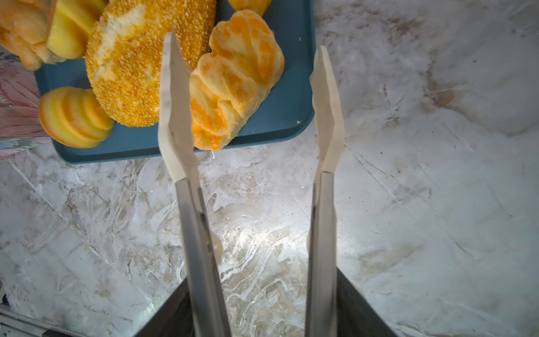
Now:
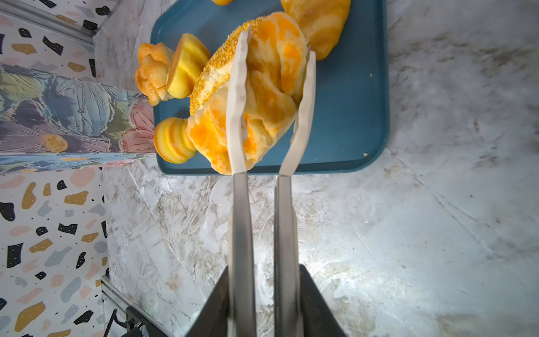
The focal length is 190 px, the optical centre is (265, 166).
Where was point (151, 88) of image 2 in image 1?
[21, 43]
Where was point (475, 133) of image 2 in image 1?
[384, 97]
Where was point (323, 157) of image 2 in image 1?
[259, 128]
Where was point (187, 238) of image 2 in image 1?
[115, 236]
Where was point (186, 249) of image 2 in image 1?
[115, 248]
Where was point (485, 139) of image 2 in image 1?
[391, 102]
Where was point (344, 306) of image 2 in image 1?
[287, 267]
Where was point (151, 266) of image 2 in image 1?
[70, 277]
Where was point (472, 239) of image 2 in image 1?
[382, 189]
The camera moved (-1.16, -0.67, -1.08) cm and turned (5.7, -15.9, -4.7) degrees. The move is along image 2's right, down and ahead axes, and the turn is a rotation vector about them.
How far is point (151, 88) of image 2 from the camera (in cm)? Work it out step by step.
Match in image 1: (21, 43)
Lens distortion: small, but non-square pixels can throw off triangulation
Depth ≈ 30.5 cm
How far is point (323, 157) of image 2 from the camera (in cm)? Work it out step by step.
Match in image 1: (259, 128)
Lens distortion: small
Without the rotation = (259, 128) rotated by (-5.7, 15.9, 4.7) degrees = (315, 148)
Shift in y = 148 - 157 = -9 px, too small to triangulate
Depth ≈ 20.1 cm
